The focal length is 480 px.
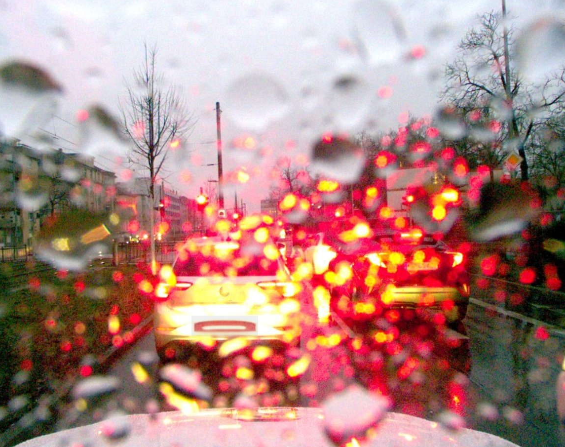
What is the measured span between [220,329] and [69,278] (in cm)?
1132

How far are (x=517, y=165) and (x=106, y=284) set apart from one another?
12.2m

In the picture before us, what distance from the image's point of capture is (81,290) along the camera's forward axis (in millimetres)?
11778

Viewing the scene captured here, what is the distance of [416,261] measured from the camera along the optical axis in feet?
24.3

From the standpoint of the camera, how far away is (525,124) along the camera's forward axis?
14.2 meters

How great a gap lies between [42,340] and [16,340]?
15.0 inches

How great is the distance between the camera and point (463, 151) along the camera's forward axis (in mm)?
14962

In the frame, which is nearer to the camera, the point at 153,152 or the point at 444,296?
the point at 444,296

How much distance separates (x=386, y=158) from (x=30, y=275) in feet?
49.7

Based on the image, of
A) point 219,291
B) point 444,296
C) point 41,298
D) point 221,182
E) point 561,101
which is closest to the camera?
point 219,291

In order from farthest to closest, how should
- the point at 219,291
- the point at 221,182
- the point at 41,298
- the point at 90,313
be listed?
the point at 221,182
the point at 41,298
the point at 90,313
the point at 219,291

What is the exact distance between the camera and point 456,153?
1497 cm

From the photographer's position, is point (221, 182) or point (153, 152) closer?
point (153, 152)

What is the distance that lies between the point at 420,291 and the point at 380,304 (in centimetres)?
63

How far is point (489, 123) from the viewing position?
1460 cm

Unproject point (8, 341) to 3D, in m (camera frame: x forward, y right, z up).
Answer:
(6.15, -3.67, -1.54)

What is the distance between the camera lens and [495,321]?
770 centimetres

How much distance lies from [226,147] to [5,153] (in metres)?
53.0

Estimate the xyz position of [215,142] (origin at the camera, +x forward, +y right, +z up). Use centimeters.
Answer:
(3140, -451, 528)

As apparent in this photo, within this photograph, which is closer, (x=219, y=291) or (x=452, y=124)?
(x=219, y=291)

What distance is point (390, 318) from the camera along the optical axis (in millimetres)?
7503

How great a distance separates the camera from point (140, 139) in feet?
46.7

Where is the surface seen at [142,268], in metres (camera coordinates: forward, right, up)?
(18.01, -5.40, -1.70)
